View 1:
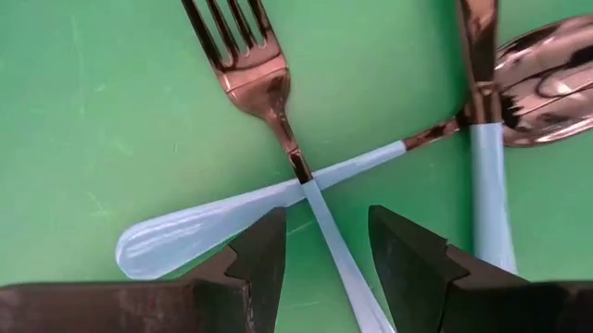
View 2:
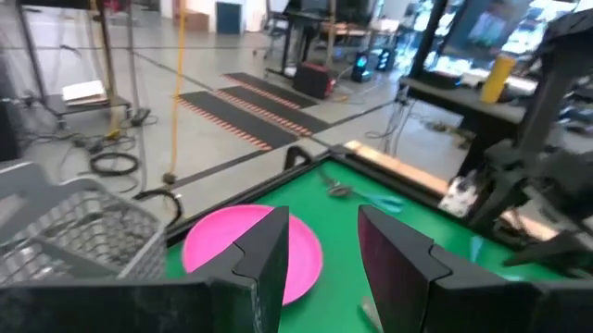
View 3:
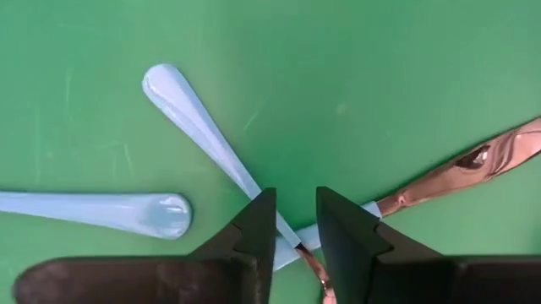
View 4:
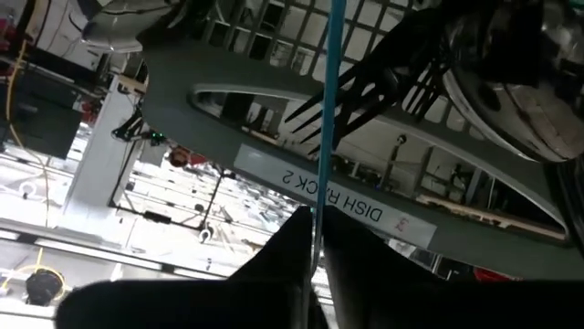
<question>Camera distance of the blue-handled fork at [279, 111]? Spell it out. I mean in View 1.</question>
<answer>eleven centimetres</answer>
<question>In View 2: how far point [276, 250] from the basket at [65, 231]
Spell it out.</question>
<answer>thirty centimetres</answer>
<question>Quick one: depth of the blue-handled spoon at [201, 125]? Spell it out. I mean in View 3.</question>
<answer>thirteen centimetres</answer>
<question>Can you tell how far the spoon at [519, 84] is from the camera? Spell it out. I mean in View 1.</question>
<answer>ten centimetres</answer>
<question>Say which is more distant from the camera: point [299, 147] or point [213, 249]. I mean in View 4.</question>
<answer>point [213, 249]</answer>
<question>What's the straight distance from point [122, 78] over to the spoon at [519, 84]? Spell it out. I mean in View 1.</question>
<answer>fourteen centimetres</answer>
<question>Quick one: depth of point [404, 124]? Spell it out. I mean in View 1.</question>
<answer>eleven centimetres</answer>
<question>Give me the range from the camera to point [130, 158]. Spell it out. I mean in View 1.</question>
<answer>eleven centimetres</answer>
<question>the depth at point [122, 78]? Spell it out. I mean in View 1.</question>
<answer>eleven centimetres</answer>
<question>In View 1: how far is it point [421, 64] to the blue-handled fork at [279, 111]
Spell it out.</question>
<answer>six centimetres</answer>
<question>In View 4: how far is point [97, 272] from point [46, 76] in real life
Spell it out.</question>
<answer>one hundred ninety-nine centimetres</answer>
